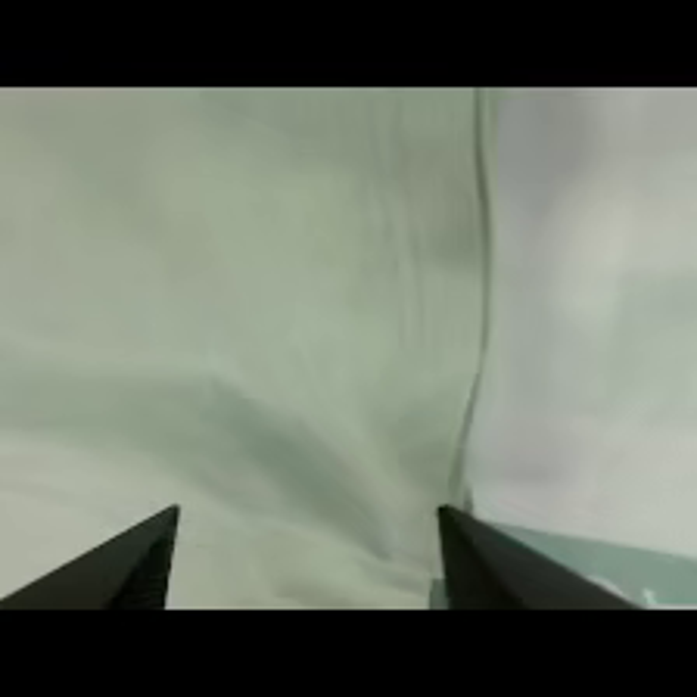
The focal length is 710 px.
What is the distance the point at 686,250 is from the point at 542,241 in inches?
1.22

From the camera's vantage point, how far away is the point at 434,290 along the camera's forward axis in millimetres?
195

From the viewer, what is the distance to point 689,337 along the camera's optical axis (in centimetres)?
17.3

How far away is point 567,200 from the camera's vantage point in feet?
0.550

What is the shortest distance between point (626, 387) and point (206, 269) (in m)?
0.126

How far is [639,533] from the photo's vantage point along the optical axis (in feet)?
0.684

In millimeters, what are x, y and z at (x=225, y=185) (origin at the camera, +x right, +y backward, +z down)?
(-22, -205, -58)

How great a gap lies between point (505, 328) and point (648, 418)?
4.4cm

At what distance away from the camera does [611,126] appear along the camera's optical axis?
0.511ft

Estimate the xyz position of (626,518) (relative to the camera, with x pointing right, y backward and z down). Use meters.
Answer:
(0.094, -0.208, 0.038)

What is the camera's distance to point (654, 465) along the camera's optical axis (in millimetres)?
195

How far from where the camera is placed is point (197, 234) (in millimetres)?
218

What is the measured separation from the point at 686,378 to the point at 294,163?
115 millimetres

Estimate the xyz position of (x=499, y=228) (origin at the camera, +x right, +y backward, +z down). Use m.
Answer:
(0.049, -0.178, -0.040)

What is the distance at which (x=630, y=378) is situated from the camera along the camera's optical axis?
185mm

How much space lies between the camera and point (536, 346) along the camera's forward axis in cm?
19.1

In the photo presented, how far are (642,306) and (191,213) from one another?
12.7 cm

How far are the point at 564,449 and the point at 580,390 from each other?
0.021m
